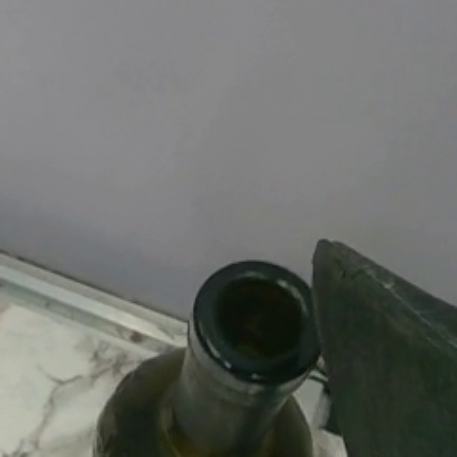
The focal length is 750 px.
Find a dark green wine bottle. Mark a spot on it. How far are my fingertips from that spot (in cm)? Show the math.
Where the fingertips would meet: at (90, 264), depth ~ 14.9 cm
Dark green wine bottle: at (203, 437), depth ~ 18.5 cm
Forward = object depth - fingertip depth = 18.5 - 14.9 = 3.6 cm
Right of the fingertips ~ 2.7 cm
Down from the fingertips ~ 4.8 cm
Total distance = sqrt(forward**2 + right**2 + down**2) = sqrt(3.6**2 + 2.7**2 + 4.8**2) = 6.6 cm
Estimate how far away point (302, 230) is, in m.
0.39
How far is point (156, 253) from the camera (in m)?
0.47
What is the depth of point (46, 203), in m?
0.47
